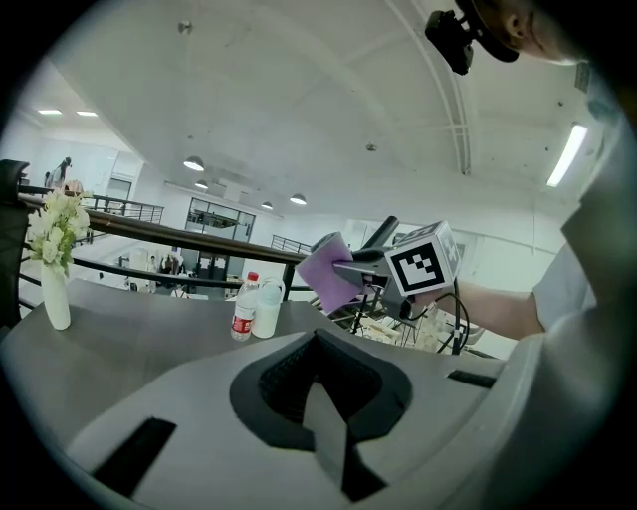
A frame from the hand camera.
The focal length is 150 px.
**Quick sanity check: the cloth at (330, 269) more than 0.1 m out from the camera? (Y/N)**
Y.

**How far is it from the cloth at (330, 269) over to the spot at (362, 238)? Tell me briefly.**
I'd say 5.02 m.

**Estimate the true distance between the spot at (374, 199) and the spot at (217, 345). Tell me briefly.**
Approximately 4.07 m.

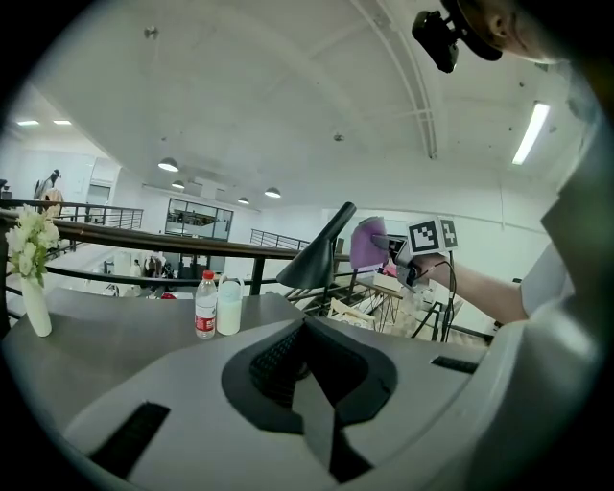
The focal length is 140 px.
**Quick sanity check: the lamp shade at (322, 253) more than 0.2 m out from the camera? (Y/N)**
Y.

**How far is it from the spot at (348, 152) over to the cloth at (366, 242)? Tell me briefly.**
I'd say 3.86 m.

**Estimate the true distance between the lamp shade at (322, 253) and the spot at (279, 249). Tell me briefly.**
Approximately 0.64 m.

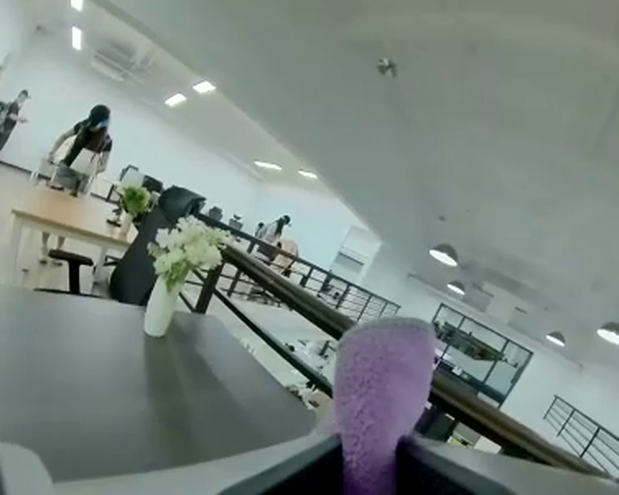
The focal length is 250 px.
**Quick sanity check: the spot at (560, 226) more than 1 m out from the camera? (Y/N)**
Y.

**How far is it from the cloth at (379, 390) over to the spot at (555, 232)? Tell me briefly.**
I'd say 4.37 m.

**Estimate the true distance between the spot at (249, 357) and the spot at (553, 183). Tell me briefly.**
Approximately 3.62 m.

